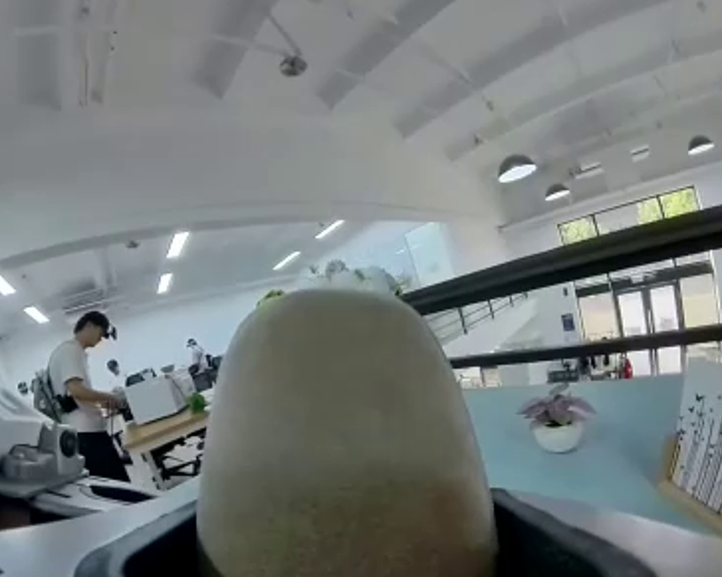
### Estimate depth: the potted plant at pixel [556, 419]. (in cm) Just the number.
30

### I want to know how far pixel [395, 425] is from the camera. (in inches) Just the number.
3

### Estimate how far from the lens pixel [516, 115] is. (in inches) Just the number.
163

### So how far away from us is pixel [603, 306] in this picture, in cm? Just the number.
500

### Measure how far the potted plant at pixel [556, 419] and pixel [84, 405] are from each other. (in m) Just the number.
2.12

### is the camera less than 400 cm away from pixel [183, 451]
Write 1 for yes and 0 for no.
1

